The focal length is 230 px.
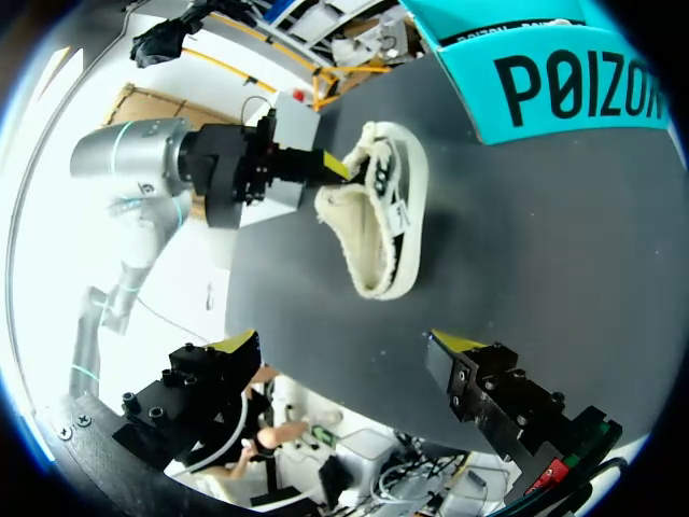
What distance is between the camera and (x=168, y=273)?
1183mm

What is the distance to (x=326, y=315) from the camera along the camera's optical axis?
0.370 metres

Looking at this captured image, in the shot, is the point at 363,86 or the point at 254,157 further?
the point at 363,86

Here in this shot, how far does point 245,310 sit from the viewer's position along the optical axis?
59.9 centimetres

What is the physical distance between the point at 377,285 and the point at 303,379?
0.254m

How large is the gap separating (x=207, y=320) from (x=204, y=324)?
42mm

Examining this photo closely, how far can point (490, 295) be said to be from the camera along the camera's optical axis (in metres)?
0.206

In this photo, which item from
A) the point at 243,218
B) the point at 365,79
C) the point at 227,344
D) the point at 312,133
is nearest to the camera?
the point at 227,344

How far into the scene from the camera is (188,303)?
127.4cm

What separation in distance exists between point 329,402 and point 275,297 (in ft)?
3.549

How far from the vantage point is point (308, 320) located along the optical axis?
1.310ft

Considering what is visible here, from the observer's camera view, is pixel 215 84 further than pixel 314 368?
Yes

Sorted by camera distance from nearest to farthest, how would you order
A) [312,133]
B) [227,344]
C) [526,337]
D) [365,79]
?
[227,344] < [526,337] < [312,133] < [365,79]

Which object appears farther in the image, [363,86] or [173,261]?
[173,261]

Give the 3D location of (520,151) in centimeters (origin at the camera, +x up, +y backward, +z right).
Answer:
(12.8, -19.6, 21.6)

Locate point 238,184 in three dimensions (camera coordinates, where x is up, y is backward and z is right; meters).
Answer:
(0.064, -0.183, -0.095)

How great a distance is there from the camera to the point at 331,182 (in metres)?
0.259

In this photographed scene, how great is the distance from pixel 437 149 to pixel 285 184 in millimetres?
327

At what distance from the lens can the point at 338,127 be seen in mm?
470

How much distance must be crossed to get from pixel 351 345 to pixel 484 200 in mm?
268

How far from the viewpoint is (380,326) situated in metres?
0.295

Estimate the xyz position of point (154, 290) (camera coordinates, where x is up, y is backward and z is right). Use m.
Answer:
(-0.228, -1.103, -1.247)

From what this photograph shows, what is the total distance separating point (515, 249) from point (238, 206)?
28.5 centimetres
